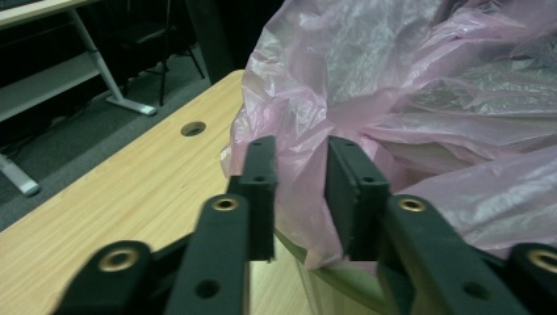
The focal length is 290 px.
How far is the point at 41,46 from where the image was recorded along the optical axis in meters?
1.656

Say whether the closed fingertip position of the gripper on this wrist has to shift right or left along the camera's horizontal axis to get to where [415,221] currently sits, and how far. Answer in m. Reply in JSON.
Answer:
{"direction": "right", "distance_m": 0.023}

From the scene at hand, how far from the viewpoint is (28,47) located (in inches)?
63.48

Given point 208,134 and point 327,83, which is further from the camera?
point 208,134

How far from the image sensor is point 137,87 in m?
2.153

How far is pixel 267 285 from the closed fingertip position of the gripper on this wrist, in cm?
23.6

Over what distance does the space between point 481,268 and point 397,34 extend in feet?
0.608

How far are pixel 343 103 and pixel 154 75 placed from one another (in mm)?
2401

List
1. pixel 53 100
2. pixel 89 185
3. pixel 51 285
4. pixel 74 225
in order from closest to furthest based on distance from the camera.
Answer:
pixel 51 285, pixel 74 225, pixel 89 185, pixel 53 100

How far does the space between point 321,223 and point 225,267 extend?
6.5cm

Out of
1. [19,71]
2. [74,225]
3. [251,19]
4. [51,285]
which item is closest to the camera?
[51,285]

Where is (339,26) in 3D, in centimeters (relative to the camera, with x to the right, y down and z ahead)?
(4.1, -8.8, 19.0)

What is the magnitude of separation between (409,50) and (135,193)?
41.2 centimetres

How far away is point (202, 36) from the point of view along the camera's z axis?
1.481 m

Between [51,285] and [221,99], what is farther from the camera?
[221,99]

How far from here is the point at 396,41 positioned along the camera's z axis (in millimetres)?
197

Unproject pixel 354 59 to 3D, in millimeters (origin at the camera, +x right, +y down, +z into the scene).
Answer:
(50, -65, 188)

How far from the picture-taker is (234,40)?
155.7 centimetres

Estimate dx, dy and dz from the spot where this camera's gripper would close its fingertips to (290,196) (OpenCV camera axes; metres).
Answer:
(-0.004, 0.008, 0.005)

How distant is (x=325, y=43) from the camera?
0.186 metres

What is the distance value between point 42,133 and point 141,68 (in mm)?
789

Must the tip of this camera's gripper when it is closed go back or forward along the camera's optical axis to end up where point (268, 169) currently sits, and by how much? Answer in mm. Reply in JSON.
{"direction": "back", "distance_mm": 28}

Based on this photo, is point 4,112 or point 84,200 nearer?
point 84,200

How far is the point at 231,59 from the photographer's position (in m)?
1.611

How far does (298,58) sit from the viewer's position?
0.183 m

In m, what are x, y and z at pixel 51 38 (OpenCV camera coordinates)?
(-1.352, -0.711, 1.686)

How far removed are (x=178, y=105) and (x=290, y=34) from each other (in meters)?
1.831
